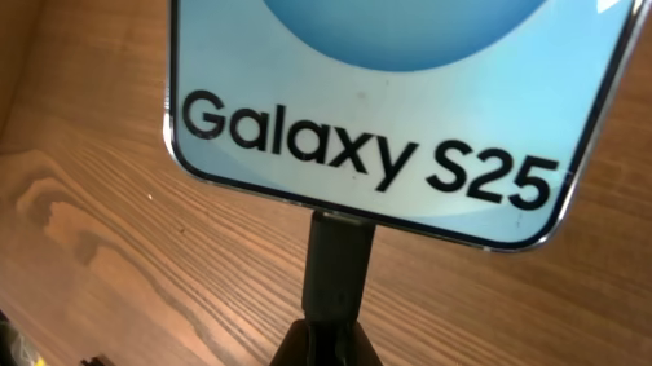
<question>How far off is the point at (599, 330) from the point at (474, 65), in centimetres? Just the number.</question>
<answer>27.1</answer>
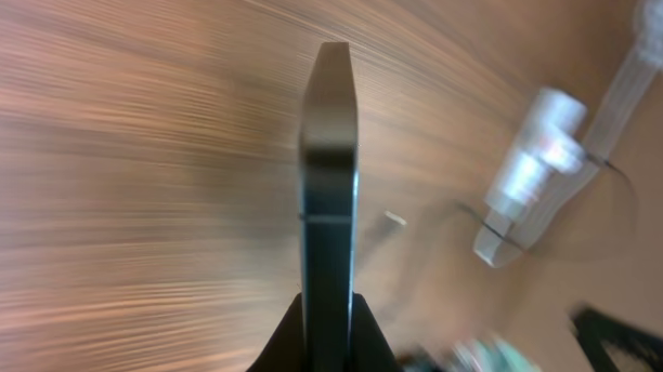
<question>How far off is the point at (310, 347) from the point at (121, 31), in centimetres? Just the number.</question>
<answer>21.5</answer>
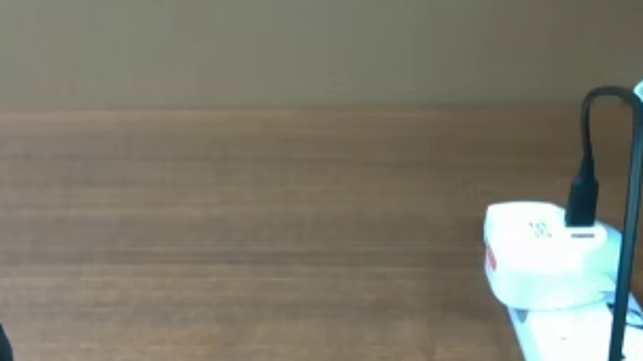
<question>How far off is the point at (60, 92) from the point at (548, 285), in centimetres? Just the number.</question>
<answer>47.8</answer>
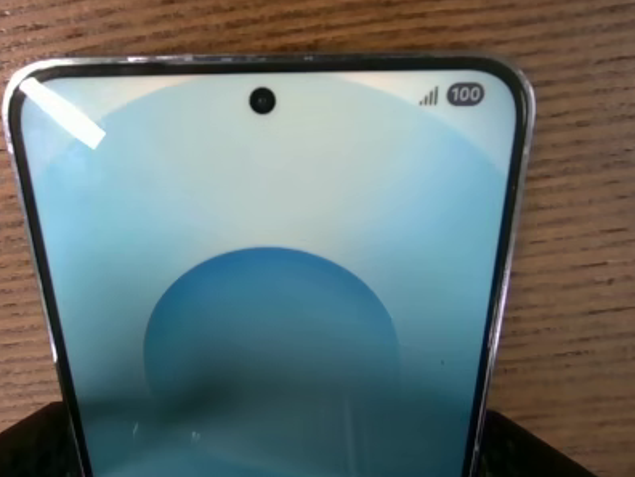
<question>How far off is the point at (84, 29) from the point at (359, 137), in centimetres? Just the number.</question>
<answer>4.3</answer>
